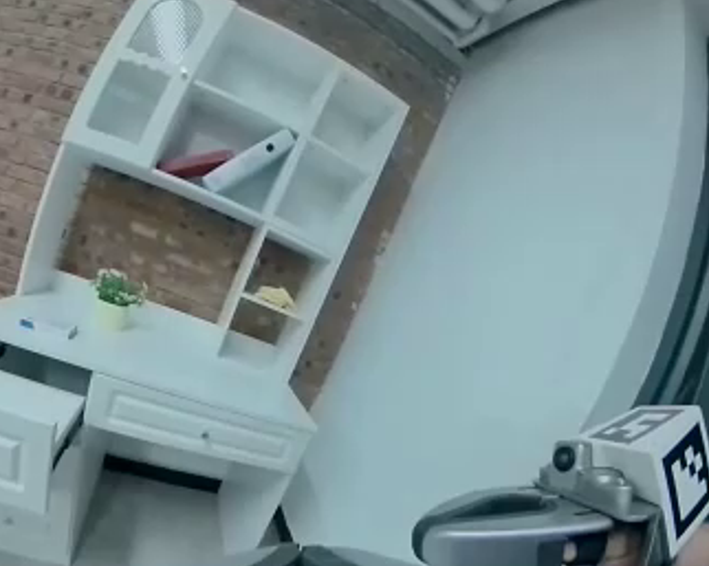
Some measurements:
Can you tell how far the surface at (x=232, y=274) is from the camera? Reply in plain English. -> Looking through the camera, the surface at (x=232, y=274) is about 1367 millimeters away.
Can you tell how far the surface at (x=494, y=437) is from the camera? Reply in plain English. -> Looking through the camera, the surface at (x=494, y=437) is about 781 millimeters away.
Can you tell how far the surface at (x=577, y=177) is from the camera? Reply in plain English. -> Looking through the camera, the surface at (x=577, y=177) is about 935 millimeters away.
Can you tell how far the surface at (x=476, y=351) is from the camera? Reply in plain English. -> Looking through the camera, the surface at (x=476, y=351) is about 972 millimeters away.
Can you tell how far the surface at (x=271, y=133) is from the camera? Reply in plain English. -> Looking through the camera, the surface at (x=271, y=133) is about 1210 millimeters away.
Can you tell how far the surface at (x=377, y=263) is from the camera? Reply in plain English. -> Looking through the camera, the surface at (x=377, y=263) is about 1666 millimeters away.
